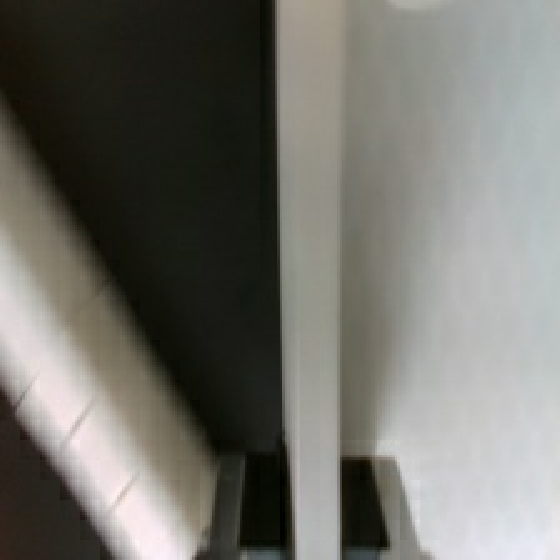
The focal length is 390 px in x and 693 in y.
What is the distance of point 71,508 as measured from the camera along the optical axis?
173 millimetres

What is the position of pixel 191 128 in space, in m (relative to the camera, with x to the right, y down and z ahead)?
(-0.032, -0.029, 0.137)

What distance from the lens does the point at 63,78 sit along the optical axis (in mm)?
139

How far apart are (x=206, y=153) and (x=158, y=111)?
1.8cm

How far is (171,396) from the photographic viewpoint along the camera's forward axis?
0.15m

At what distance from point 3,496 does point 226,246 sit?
0.13 metres

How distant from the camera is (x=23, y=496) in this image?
17.5 centimetres

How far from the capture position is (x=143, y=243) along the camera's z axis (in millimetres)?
146

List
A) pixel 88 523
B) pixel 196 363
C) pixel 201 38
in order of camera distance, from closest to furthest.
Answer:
1. pixel 201 38
2. pixel 196 363
3. pixel 88 523

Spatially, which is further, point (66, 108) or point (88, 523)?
point (88, 523)

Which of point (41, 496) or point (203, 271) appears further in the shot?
point (41, 496)

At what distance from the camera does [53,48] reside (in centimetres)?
13.7

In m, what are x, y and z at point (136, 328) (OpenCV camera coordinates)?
(-0.055, 0.011, 0.148)

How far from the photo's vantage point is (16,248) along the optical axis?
126 mm

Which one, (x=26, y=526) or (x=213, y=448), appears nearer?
(x=213, y=448)

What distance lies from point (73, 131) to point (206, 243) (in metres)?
0.05

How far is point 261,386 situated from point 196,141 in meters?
0.06

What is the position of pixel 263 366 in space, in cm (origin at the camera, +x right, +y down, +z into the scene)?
(-0.8, 1.9, 15.0)

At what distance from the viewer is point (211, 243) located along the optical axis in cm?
14.3

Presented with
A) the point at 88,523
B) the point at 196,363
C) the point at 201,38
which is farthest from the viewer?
the point at 88,523

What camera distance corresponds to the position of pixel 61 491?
6.75 inches

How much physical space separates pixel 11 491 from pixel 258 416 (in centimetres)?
11.7

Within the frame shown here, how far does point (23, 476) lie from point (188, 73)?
0.413 ft
